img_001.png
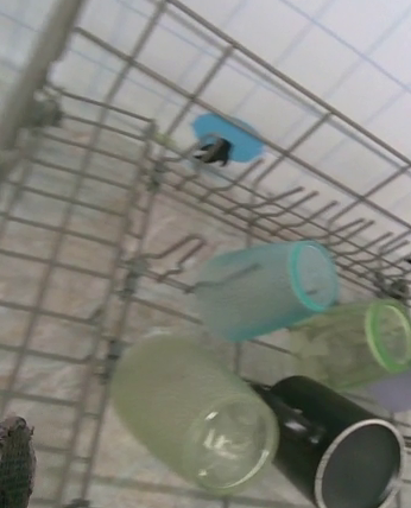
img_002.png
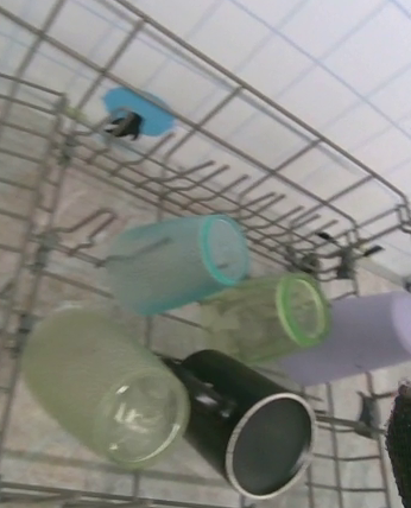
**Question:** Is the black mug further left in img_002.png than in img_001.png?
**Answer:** yes

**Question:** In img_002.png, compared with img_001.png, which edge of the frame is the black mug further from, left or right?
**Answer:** right

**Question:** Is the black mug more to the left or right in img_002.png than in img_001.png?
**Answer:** left

